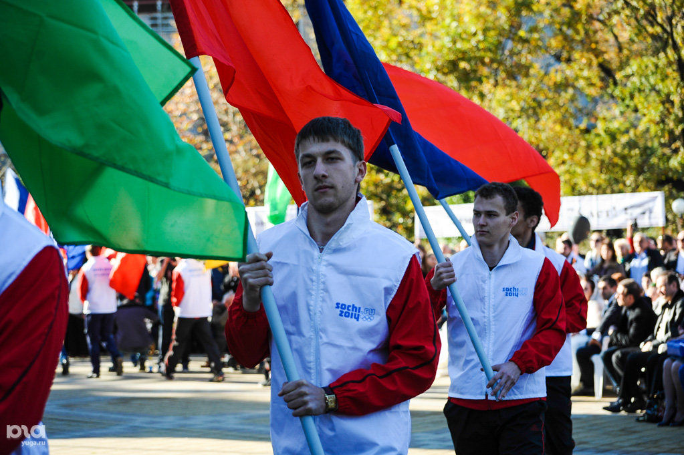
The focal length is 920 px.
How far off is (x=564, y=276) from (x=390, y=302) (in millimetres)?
3346

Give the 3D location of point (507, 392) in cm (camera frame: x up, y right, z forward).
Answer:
(-95, 95, 530)

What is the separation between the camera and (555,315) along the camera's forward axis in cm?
560

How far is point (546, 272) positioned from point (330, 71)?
72.4 inches

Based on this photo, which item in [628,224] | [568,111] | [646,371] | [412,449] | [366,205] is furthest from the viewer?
[568,111]

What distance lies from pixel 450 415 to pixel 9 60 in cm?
372

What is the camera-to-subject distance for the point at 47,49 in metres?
2.75

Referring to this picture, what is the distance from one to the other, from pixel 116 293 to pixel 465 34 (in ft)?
41.6

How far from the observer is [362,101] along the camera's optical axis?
16.4 feet

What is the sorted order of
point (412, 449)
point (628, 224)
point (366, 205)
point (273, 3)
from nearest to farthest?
point (366, 205) < point (273, 3) < point (412, 449) < point (628, 224)

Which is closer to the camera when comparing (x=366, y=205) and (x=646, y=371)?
(x=366, y=205)

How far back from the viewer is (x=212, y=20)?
4543 millimetres

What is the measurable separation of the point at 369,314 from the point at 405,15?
26.2 metres

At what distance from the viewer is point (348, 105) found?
504 cm

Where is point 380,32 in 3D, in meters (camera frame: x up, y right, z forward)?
(5.57, 1.11, 26.22)

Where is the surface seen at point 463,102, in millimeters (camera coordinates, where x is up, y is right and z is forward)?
(958, 927, 7043)

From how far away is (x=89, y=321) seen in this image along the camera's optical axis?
53.2 ft

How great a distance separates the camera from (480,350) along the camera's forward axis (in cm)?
533

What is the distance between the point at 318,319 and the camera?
3613 mm

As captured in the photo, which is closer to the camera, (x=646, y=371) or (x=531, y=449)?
(x=531, y=449)

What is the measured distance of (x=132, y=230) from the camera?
9.93ft

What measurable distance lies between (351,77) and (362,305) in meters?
2.17

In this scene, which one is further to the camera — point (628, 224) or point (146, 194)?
point (628, 224)
